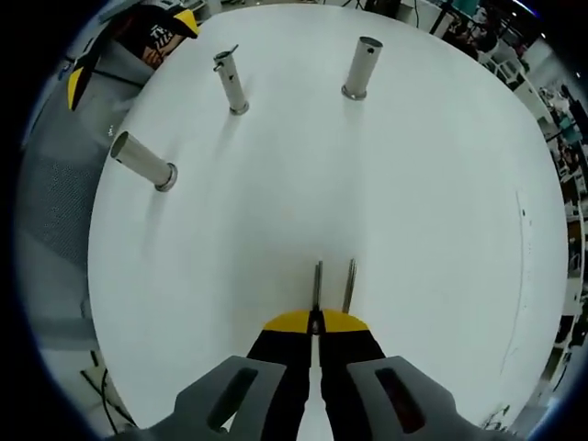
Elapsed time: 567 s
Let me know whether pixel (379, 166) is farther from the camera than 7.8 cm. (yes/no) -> yes
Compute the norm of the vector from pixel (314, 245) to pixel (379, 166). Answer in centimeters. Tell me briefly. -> Straight line: 8.2 cm.
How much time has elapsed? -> 567 s
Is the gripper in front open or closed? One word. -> Closed
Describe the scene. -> A gripper with yellow and black fingertips reaches over a white table, near two thin metal pins. Three metallic cylinders stand farther back on the table, and part of another yellow and black gripper shows at the upper left. A cluttered room is visible around the edges.
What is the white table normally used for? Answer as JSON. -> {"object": "white table", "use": "supporting objects and providing a work surface"}
